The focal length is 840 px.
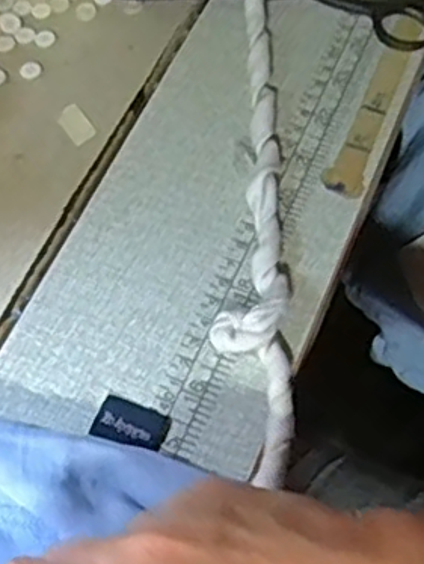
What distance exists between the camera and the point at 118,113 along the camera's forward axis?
1.302 ft

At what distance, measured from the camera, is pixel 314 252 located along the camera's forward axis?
358 millimetres

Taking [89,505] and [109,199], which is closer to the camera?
[89,505]

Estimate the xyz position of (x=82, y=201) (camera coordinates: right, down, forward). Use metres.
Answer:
(-0.058, -0.036, 0.375)

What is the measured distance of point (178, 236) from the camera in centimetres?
36.4

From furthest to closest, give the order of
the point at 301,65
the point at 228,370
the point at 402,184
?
the point at 402,184
the point at 301,65
the point at 228,370

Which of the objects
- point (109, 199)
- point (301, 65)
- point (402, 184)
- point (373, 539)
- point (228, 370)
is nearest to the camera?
point (373, 539)

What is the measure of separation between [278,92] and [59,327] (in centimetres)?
15.6

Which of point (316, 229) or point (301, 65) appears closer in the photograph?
point (316, 229)

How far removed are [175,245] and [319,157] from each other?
79 millimetres

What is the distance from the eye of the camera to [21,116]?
39.7 cm

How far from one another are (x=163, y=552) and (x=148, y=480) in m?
0.070

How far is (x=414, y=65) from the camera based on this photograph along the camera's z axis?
41.5 cm

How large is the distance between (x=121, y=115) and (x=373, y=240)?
0.933ft

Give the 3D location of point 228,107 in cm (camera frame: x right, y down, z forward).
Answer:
(0.8, -8.2, 40.0)

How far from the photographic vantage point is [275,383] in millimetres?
317

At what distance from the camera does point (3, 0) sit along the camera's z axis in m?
0.433

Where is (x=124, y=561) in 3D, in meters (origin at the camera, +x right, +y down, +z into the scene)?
(-0.024, 0.078, 0.230)

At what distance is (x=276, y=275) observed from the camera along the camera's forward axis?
1.119ft

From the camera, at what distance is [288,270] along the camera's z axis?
35.6 cm

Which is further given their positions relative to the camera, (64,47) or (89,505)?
(64,47)

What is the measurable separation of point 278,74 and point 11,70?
0.130 meters

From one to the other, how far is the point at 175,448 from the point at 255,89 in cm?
17.4
